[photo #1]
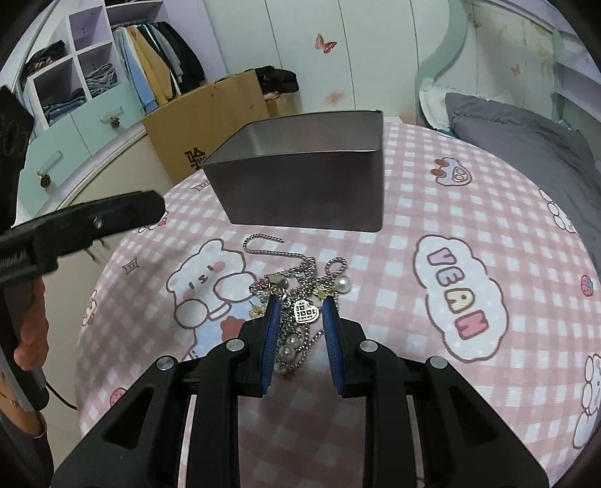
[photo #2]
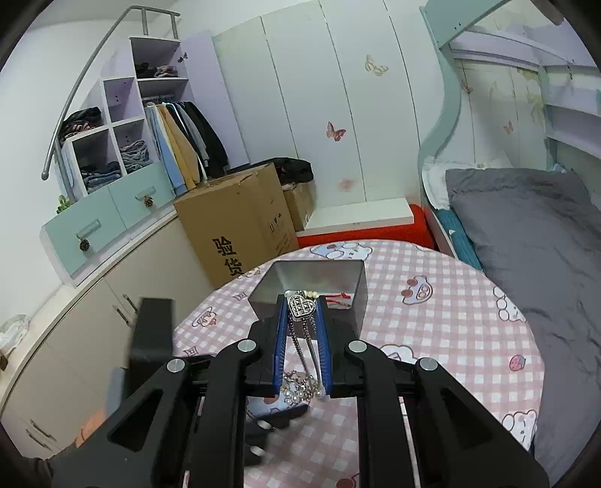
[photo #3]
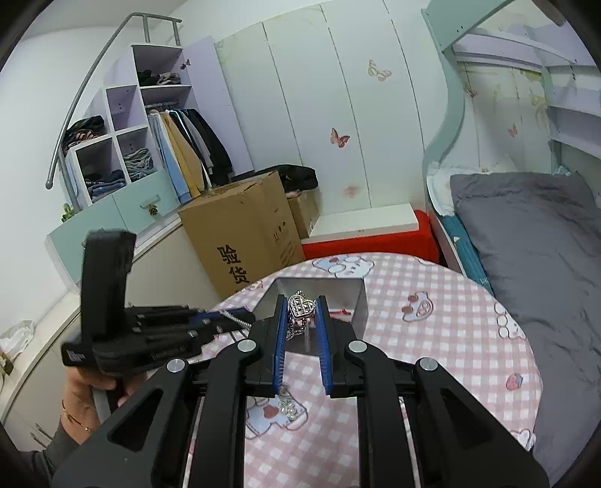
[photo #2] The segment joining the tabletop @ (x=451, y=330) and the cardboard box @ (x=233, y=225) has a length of 89.1 cm.
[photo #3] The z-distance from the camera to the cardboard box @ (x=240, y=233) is 96.3 cm.
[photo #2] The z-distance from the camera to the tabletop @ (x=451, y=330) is 23.3 cm.
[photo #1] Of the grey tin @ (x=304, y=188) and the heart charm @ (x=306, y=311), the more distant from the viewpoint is the grey tin.
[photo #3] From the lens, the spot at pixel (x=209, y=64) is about 114.0 cm away.
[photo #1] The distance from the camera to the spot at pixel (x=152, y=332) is 14.7 cm.
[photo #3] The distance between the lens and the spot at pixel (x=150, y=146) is 100.5 cm.
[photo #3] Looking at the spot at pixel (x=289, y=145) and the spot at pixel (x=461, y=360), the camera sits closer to the spot at pixel (x=461, y=360).
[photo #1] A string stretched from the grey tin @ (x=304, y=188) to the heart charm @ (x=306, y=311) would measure 8.3 cm.
